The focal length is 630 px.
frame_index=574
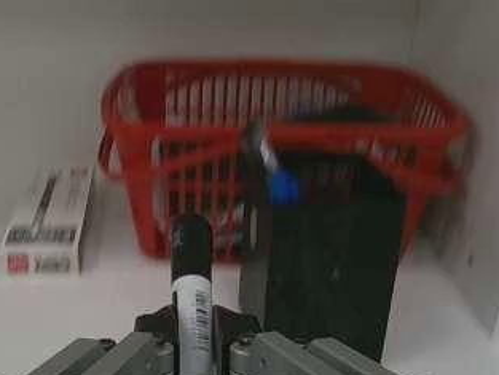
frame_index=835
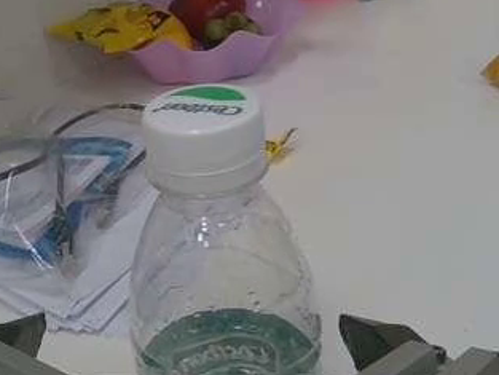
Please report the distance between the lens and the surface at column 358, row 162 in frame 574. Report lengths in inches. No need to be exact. 15 inches
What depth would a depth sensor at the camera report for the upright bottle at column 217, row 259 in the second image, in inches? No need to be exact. 7 inches
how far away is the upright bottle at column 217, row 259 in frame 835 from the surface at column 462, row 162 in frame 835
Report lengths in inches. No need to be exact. 14 inches
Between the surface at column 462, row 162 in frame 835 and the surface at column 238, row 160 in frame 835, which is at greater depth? The surface at column 462, row 162 in frame 835
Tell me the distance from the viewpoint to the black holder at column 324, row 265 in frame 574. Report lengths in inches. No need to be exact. 13 inches
